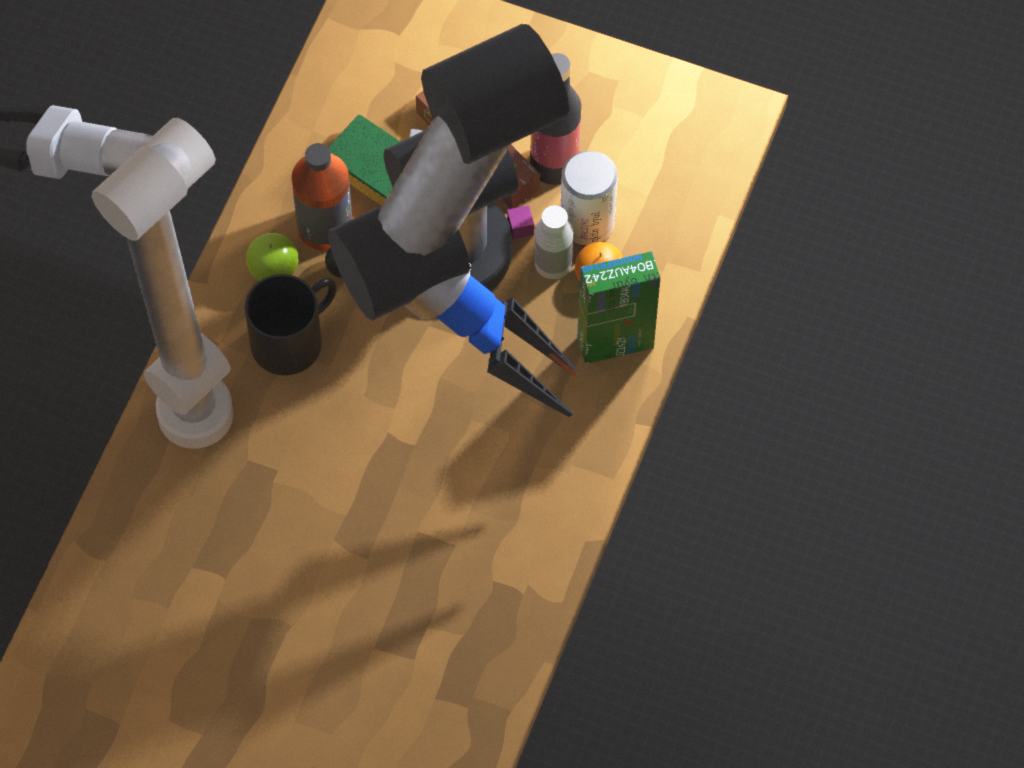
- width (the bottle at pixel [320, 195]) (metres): 0.06
